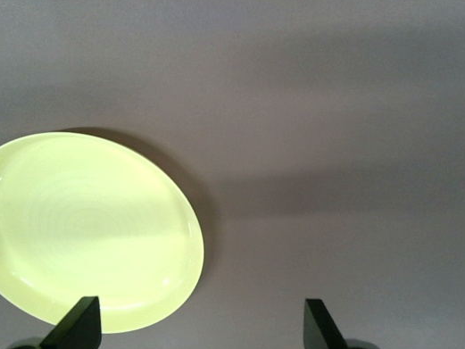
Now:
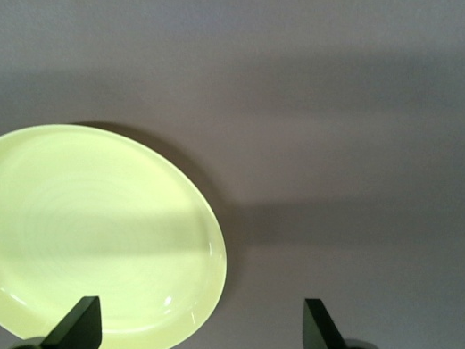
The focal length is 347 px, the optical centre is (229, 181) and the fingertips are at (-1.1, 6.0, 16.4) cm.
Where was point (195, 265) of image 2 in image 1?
[179, 247]
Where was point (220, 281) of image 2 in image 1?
[200, 260]
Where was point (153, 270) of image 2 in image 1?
[143, 252]
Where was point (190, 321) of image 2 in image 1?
[177, 296]
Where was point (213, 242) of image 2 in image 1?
[192, 227]
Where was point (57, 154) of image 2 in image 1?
[53, 157]
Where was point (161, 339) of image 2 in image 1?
[153, 312]
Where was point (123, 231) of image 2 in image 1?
[114, 220]
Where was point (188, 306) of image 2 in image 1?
[175, 283]
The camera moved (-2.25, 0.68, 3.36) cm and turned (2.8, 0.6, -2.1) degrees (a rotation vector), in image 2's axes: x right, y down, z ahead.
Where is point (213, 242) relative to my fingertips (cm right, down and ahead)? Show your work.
Match in image 1: (192, 227)
Lens distortion: small
Without the rotation = (192, 227) rotated by (-2.8, -0.6, 2.1) degrees = (186, 243)
Disparity in x = 186 - 213 = -27 px
Pixels from centre = 186 - 229 = -43 px
Depth = (focal length × move right - pixels from centre × move ahead) / disparity = (347 × (-2.25) - (-43) × 3.36) / (-27) = (-780.75 - (-144.48)) / (-27) = -636.27 / (-27) = 23.6 cm
Right of the camera = (x - centre x) × depth / focal length = (213 - 229) × 23.6 / 347 = -1.1 cm
Down from the camera = (y - centre y) × depth / focal length = (242 - 181) × 23.6 / 347 = 4.1 cm
Offset = (right, down, depth) - fingertips = (-1.1, 4.1, 23.6) - (-1.1, 6.0, 16.4) = (0.0, -1.9, 7.2) cm
Between the fingers? no
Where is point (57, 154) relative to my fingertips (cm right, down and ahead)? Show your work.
Match in image 1: (53, 157)
Lens distortion: small
Without the rotation = (53, 157) rotated by (-2.8, -0.6, 2.1) degrees = (50, 167)
Disparity in y = 167 - 154 = 13 px
Pixels from centre = 167 - 181 = -14 px
Depth = (focal length × move down - pixels from centre × move ahead) / disparity = (347 × 0.68 - (-14) × 3.36) / 13 = (235.96 - (-47.04)) / 13 = 283 / 13 = 21.8 cm
Right of the camera = (x - centre x) × depth / focal length = (57 - 229) × 21.8 / 347 = -10.8 cm
Down from the camera = (y - centre y) × depth / focal length = (154 - 181) × 21.8 / 347 = -1.7 cm
Offset = (right, down, depth) - fingertips = (-10.8, -1.7, 21.8) - (-1.1, 6.0, 16.4) = (-9.7, -7.7, 5.4) cm
Between the fingers? no
